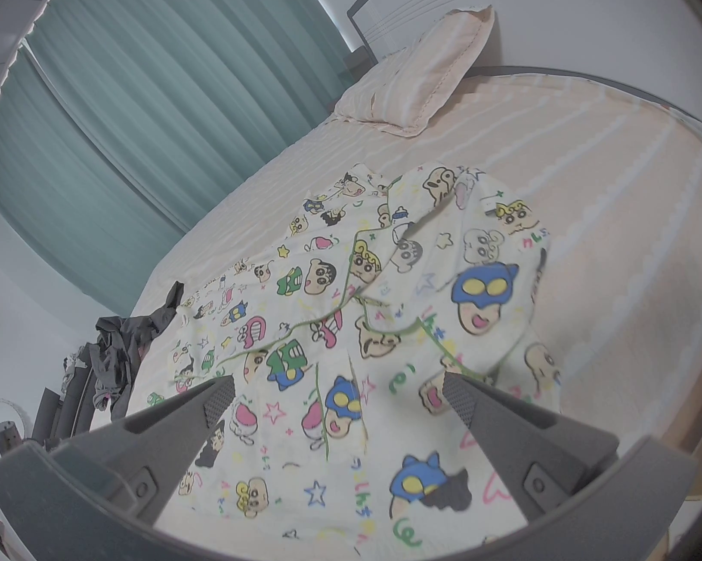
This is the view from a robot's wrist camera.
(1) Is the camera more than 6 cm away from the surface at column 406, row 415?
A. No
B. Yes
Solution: B.
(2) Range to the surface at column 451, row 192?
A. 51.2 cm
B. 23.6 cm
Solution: B.
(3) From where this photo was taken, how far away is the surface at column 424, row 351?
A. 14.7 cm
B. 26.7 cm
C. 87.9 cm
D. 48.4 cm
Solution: A.
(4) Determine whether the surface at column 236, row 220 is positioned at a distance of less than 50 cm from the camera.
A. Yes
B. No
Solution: B.
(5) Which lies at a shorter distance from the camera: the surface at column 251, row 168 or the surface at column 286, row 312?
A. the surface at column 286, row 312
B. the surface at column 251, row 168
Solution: A.
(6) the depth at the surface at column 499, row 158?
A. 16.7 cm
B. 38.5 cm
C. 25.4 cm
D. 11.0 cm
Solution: C.
